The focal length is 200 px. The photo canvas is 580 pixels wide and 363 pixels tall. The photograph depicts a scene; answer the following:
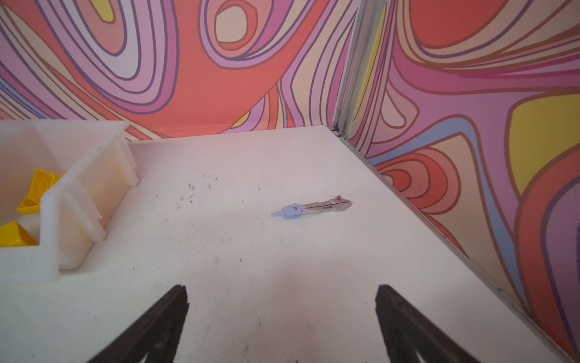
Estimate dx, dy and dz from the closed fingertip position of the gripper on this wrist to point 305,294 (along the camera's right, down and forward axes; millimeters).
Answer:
(25, 53, 105)

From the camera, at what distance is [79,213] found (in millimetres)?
192

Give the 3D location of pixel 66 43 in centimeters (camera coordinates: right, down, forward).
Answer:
(-34.1, -20.6, 32.4)

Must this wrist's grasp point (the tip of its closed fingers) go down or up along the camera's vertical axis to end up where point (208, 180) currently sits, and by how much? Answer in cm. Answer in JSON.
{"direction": "up", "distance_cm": 5.2}

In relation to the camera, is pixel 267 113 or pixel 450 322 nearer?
pixel 450 322

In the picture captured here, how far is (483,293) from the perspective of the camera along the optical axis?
0.212m

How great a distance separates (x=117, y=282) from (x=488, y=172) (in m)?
0.424

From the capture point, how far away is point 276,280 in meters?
0.208

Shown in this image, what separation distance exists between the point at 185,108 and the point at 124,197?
0.216m

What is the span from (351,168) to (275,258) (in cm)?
22.2

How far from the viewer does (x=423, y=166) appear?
32.5cm

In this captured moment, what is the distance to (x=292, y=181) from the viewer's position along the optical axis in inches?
13.12

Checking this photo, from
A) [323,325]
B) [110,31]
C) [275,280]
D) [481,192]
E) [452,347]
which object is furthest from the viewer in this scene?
[110,31]

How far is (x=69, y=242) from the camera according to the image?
0.617 feet

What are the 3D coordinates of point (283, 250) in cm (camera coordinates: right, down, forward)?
(0.4, 7.5, 23.5)

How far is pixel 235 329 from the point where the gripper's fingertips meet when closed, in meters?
0.112

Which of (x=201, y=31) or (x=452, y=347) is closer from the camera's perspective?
(x=452, y=347)

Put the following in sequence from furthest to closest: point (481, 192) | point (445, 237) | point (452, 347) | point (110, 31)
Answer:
point (110, 31) → point (445, 237) → point (481, 192) → point (452, 347)

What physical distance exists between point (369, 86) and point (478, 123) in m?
0.216

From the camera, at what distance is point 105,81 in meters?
0.363

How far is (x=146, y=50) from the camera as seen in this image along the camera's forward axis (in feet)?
1.171

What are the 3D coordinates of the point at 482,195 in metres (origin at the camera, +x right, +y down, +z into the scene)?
(0.252, 0.017, 0.252)

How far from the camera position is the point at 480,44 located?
0.776ft

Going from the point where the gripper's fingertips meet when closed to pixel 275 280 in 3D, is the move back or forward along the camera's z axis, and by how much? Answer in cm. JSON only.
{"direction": "forward", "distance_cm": 11.4}

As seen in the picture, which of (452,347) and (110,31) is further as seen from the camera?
(110,31)

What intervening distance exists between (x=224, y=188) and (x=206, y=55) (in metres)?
0.250

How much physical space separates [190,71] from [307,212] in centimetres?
33.5
